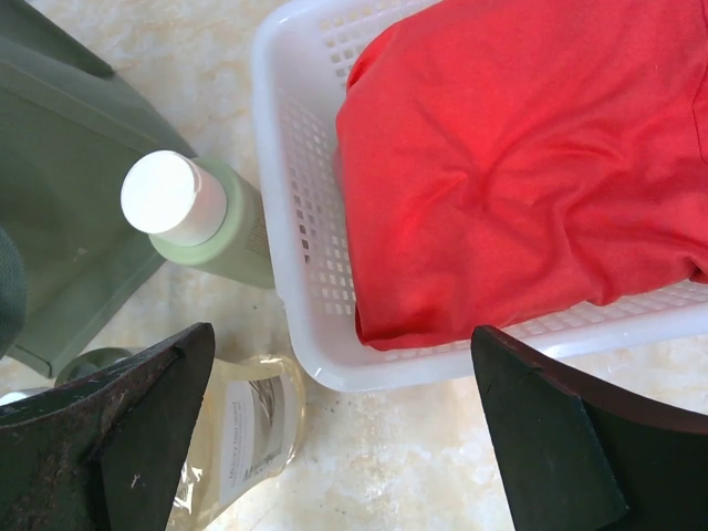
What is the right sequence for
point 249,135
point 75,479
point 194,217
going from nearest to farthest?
point 75,479
point 194,217
point 249,135

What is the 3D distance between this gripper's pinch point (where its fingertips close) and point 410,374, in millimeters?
99

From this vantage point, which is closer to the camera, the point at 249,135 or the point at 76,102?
the point at 76,102

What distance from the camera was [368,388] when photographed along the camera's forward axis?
238 mm

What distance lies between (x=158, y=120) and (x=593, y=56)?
1.209ft

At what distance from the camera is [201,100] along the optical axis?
42.7 cm

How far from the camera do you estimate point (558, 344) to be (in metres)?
0.221

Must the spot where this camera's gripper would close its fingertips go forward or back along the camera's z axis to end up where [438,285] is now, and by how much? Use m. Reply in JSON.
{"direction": "forward", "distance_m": 0.108}

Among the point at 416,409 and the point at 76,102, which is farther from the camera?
the point at 416,409

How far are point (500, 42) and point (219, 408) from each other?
0.888ft

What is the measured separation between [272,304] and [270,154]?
141 millimetres

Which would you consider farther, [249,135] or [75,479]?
[249,135]

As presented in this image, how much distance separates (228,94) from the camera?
0.420m

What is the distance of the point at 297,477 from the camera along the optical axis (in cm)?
34.2

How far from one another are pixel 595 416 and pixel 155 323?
393 mm

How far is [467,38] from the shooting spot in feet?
0.896

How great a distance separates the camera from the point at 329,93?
1.132 feet

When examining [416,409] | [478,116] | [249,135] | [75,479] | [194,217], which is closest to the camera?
[75,479]

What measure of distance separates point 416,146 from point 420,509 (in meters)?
0.259

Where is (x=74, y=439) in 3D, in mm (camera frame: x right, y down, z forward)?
(-51, 31, 78)

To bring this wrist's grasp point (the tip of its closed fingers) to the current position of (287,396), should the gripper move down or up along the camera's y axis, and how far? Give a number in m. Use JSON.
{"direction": "down", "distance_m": 0.072}

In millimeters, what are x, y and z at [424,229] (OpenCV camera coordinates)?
(43, -25, 268)

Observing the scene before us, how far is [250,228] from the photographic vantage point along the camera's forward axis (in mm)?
270

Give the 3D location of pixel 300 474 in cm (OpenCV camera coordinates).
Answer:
(-4.3, 16.3, 34.2)

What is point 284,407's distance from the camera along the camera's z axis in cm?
30.5

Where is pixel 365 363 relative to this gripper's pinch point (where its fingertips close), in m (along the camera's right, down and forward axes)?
(0.010, 0.034, 0.100)

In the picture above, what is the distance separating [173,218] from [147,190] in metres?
0.023
